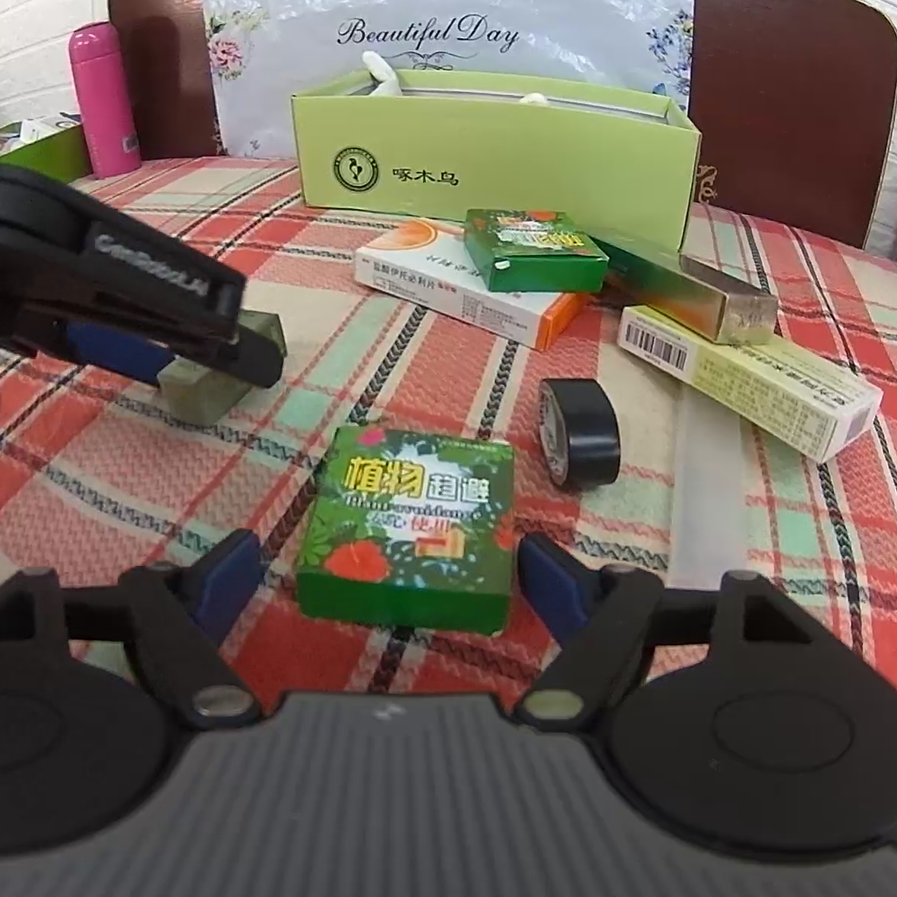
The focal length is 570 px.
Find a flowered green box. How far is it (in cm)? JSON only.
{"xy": [412, 532], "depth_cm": 13.6}
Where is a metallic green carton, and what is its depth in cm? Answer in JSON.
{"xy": [689, 288], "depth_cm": 22.0}
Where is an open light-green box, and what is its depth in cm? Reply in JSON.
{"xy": [491, 153], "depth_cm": 33.8}
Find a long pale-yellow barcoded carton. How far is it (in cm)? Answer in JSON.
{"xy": [757, 381], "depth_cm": 18.6}
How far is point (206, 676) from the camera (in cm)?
6.1
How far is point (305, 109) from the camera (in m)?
0.361
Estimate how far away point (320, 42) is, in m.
0.474
